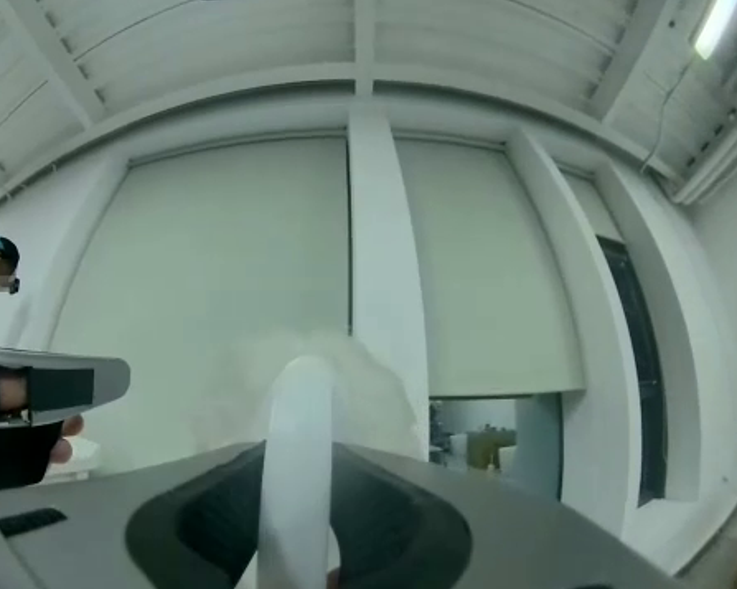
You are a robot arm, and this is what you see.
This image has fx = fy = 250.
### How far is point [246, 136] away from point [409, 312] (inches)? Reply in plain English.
In the real scene, point [246, 136] and point [409, 312] are separated by 62.3 inches, point to point.

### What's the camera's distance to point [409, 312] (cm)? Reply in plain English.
Point [409, 312] sits 86.2 centimeters from the camera.

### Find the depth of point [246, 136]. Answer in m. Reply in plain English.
Measured from the camera, point [246, 136] is 1.428 meters away.

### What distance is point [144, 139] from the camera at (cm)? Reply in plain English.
Looking through the camera, point [144, 139] is about 120.8 centimeters away.

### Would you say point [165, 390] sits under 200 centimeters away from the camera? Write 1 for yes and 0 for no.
1

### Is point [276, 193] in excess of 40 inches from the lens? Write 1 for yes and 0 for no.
1

